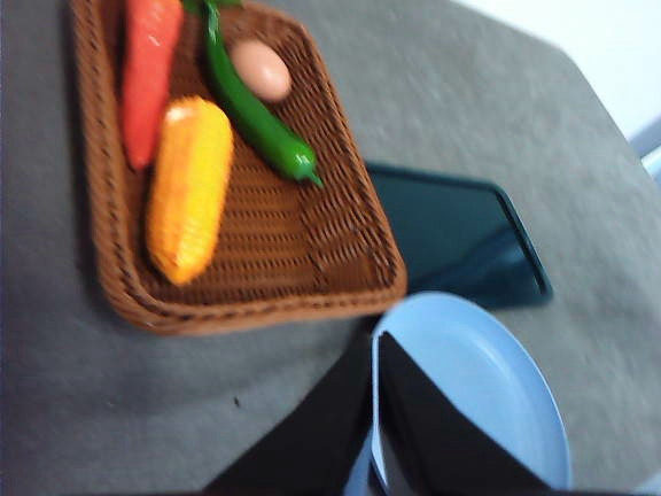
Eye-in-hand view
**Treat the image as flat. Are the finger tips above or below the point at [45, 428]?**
above

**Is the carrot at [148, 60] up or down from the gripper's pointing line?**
up

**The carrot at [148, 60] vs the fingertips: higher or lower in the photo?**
higher

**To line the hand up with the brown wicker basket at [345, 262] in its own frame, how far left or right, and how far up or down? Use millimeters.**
23mm to the left, 94mm down

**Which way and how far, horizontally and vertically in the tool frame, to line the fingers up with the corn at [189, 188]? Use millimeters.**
113mm to the left, 21mm down

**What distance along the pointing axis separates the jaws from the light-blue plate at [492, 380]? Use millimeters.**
272mm

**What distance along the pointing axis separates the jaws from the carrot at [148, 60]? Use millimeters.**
271mm

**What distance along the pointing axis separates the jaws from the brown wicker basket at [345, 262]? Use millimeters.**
248mm

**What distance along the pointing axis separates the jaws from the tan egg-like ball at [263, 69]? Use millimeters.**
348mm

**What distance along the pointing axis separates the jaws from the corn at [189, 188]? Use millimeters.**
196mm

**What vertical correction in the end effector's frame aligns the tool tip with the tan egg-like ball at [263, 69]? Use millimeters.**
37mm up

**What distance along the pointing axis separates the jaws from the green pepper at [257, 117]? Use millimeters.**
311mm

